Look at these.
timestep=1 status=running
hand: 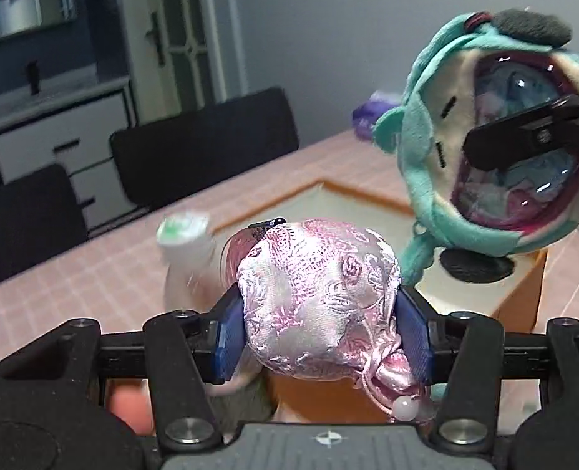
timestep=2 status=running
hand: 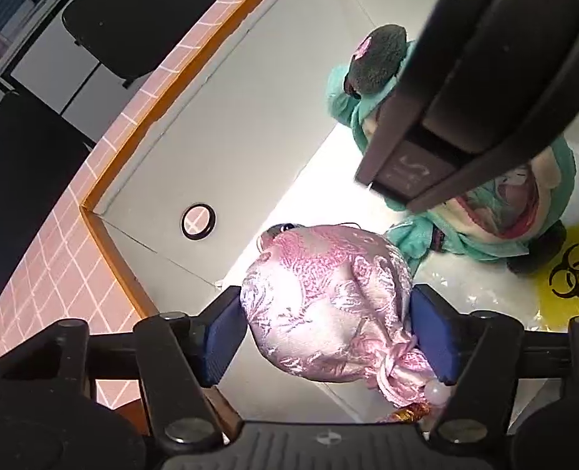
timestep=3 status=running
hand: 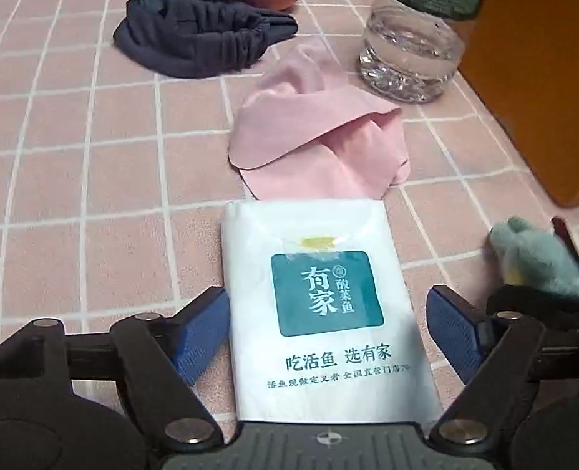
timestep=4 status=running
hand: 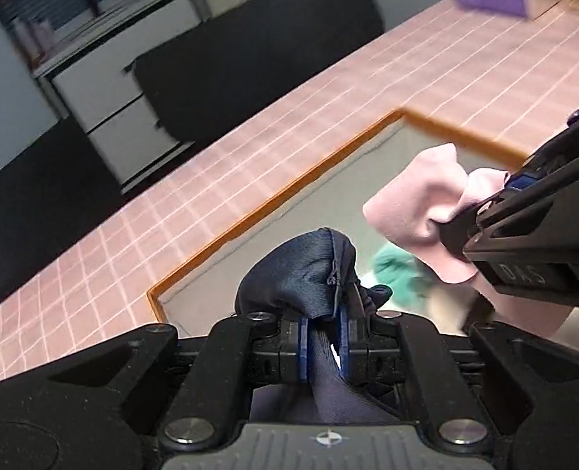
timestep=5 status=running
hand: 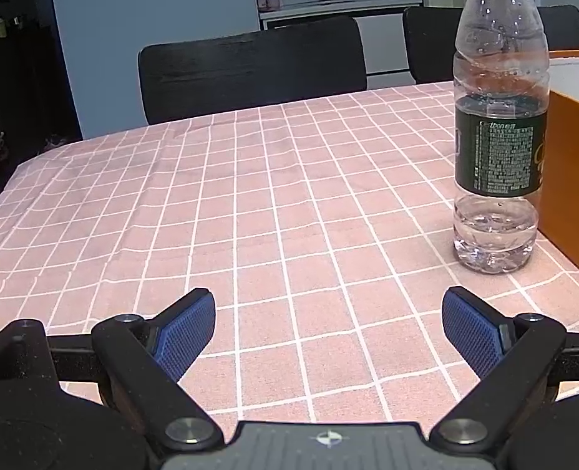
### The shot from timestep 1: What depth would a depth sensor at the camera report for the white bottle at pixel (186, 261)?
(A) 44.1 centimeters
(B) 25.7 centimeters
B

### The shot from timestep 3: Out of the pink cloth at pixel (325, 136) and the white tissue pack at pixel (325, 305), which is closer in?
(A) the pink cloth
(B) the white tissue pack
B

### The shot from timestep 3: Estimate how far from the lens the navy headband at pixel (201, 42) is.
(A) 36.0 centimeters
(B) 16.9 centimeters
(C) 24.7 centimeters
C

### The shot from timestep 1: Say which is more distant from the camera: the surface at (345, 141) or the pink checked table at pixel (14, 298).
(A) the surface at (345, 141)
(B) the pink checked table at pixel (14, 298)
A

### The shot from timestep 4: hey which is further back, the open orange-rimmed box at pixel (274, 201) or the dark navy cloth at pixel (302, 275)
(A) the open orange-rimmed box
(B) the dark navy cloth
A

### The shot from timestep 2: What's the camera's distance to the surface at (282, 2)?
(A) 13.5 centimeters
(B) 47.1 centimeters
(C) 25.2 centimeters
C

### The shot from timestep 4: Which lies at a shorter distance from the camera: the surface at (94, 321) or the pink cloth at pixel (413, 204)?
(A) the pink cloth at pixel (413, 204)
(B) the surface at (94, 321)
A

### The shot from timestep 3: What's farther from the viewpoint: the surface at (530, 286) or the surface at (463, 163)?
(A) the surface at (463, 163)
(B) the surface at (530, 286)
A

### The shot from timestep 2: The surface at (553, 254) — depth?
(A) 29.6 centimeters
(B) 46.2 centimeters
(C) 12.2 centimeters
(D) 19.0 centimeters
D

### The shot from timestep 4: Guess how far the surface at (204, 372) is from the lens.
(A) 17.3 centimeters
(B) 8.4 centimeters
B

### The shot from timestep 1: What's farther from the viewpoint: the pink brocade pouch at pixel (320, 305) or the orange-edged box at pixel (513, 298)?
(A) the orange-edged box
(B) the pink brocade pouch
A

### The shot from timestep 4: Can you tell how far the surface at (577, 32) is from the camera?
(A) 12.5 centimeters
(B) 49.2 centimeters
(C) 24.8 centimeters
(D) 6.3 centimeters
B

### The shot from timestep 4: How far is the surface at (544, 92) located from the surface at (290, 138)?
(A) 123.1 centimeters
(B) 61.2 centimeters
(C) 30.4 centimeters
C

